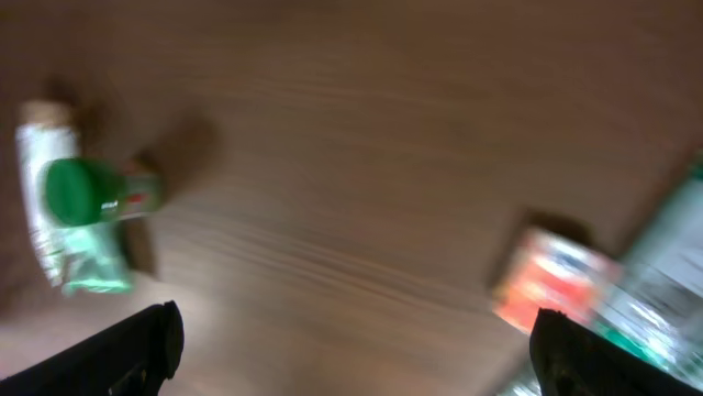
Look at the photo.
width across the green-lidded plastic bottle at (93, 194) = 57 millimetres
